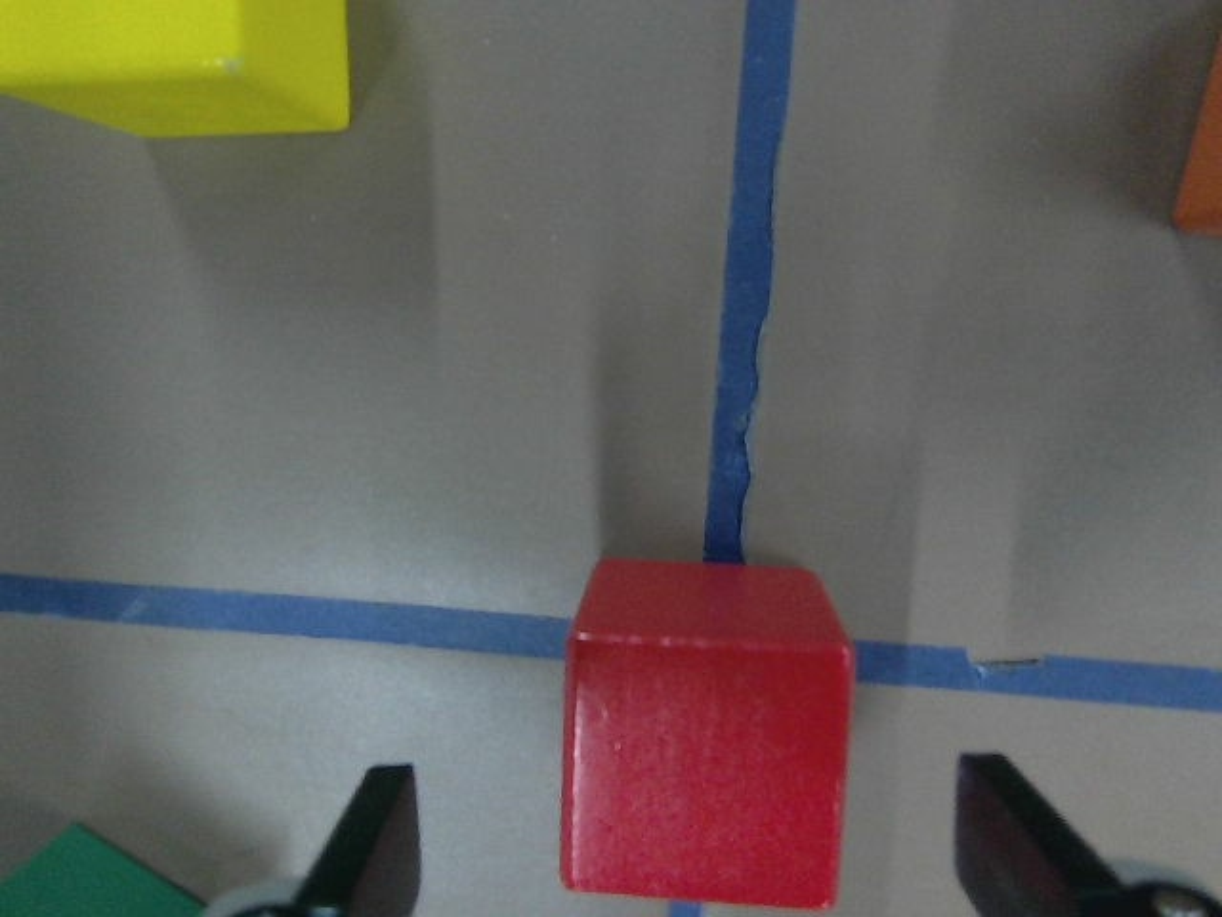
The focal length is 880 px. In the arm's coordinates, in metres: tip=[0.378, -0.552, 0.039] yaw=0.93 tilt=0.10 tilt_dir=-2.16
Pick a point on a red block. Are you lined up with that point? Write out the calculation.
Red block: pixel (711, 669)
Where the gripper would land: (682, 784)
Error right in the image: about 0.006 m
Error up in the image: about 0.023 m
Image right, in the arm's axes = (cos(yaw), sin(yaw)) = (cos(0.93), sin(0.93)) = (0.598, 0.802)
Image up, in the arm's axes = (-sin(yaw), cos(yaw)) = (-0.802, 0.598)
Move = error right * image right + error up * image up = 0.006 * (0.598, 0.802) + 0.023 * (-0.802, 0.598) = (-0.015, 0.019) m
Goal = tip + move = (0.378, -0.552) + (-0.015, 0.019) = (0.363, -0.533) m
Distance to move = sqrt((-0.015)^2 + 0.019^2) = 0.024 m
Lined up (within 0.02 m)? 0.024 >= 0.02, so no
